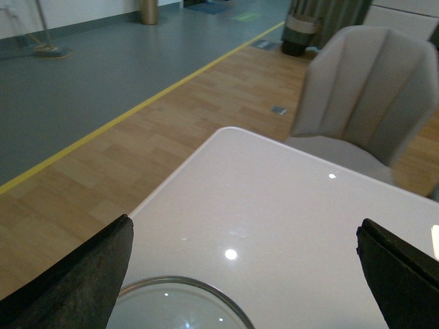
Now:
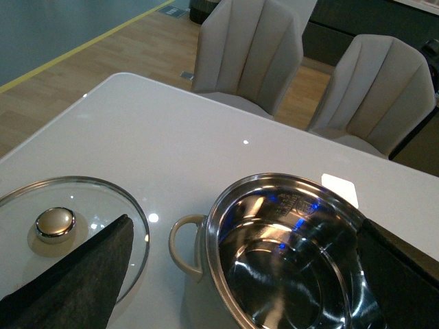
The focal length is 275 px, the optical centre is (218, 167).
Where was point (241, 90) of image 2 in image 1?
[349, 134]
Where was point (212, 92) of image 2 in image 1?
[314, 136]
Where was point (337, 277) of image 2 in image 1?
out of view
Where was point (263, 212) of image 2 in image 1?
out of view
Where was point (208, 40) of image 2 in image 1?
[315, 81]
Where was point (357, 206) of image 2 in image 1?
out of view
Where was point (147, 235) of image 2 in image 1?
out of view
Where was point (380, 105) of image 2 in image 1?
out of view
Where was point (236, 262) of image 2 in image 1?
out of view
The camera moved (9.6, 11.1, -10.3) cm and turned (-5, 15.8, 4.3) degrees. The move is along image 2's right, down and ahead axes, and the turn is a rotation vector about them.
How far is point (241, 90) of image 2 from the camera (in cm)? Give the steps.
Same point in image 1: (349, 134)
Lens distortion: small
With the camera's turn undone = (349, 134) rotated by (5, -15.8, -4.3) degrees = (263, 107)
Shift in x = 263 - 241 = 22 px
Pixels from centre = 263 - 218 = 45 px
Depth = (focal length * move right - pixels from centre * move ahead) / shift = (275 * 9.6 - 45 * (-10.3)) / 22 = (2640 - (-463.5)) / 22 = 3103.5 / 22 = 141.1 cm
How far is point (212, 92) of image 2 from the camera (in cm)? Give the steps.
Same point in image 1: (314, 136)
Lens distortion: small
With the camera's turn undone = (314, 136) rotated by (5, -15.8, -4.3) degrees = (232, 110)
Shift in x = 232 - 212 = 20 px
Pixels from centre = 232 - 218 = 14 px
Depth = (focal length * move right - pixels from centre * move ahead) / shift = (275 * 9.6 - 14 * (-10.3)) / 20 = (2640 - (-144.2)) / 20 = 2784.2 / 20 = 139.2 cm
